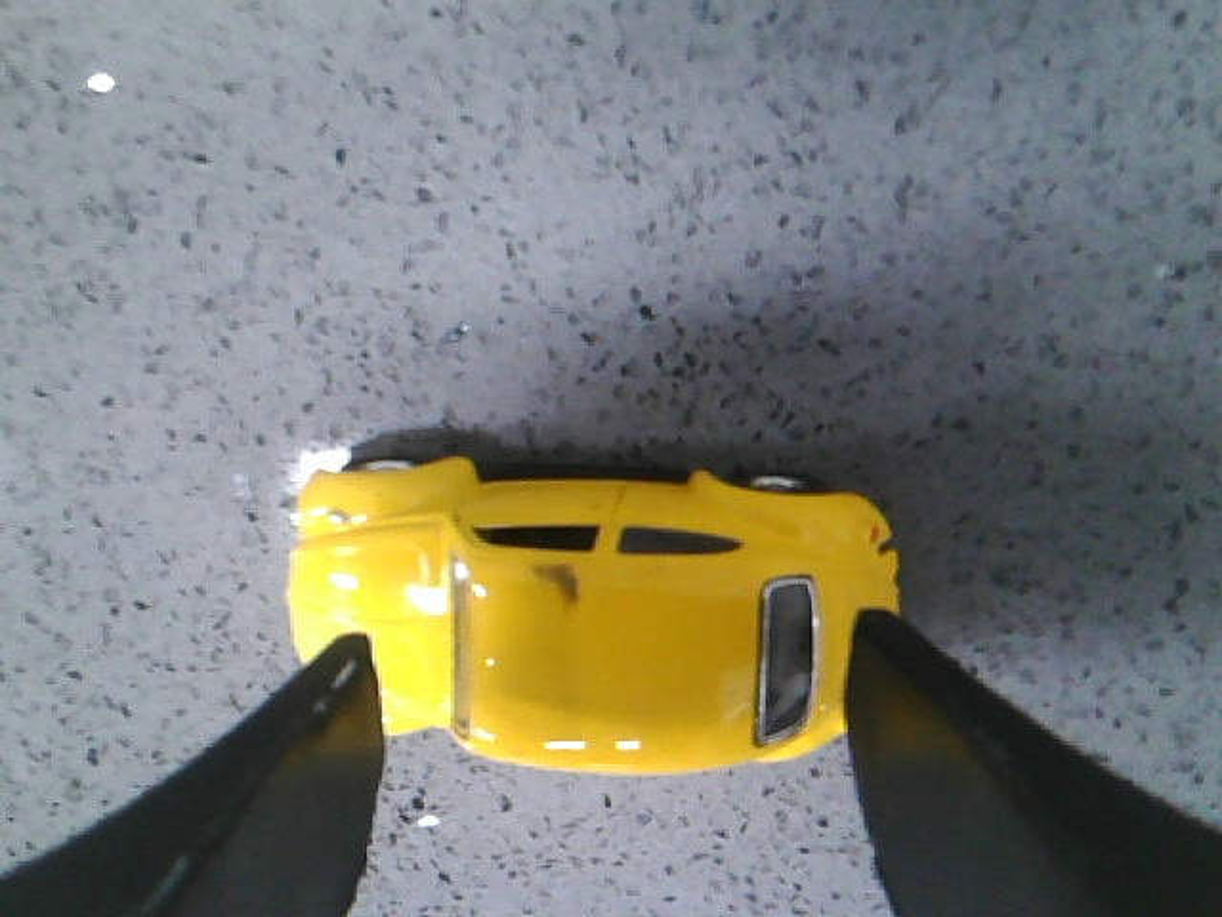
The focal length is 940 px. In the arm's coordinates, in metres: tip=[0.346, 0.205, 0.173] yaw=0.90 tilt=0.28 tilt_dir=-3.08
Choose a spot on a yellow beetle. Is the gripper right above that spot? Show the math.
Yellow beetle: pixel (613, 625)
Where the gripper would land: (655, 634)
Error right in the picture ≈ -0.006 m
Error up in the picture ≈ 0.001 m
Picture right, in the arm's axes = (cos(yaw), sin(yaw)) = (cos(0.90), sin(0.90)) = (0.622, 0.783)
Picture up, in the arm's axes = (-sin(yaw), cos(yaw)) = (-0.783, 0.622)
Move = error right * picture right + error up * picture up = -0.006 * (0.622, 0.783) + 0.001 * (-0.783, 0.622) = (-0.005, -0.004) m
Target = tip + move = (0.346, 0.205) + (-0.005, -0.004) = (0.341, 0.201) m
Distance to move = sqrt((-0.005)^2 + (-0.004)^2) = 0.006 m
Lined up (within 0.02 m)? 0.006 < 0.02, so yes
